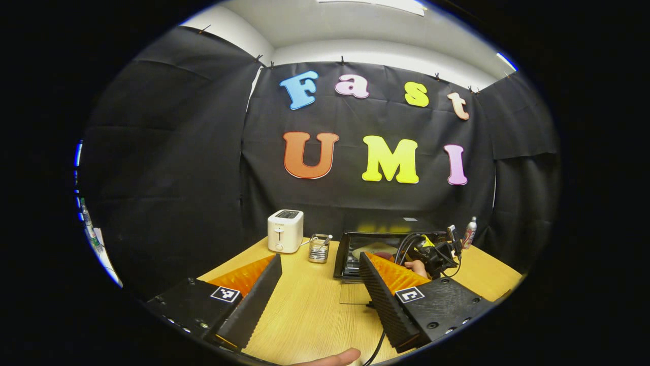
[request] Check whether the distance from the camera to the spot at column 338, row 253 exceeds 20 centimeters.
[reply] Yes
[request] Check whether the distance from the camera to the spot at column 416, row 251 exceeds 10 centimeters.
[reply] Yes
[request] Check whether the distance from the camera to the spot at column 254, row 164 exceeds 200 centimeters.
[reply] No
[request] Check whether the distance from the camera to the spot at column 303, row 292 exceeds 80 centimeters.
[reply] No
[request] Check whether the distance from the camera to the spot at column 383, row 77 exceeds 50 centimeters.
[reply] Yes
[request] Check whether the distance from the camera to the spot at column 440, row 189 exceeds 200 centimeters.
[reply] No
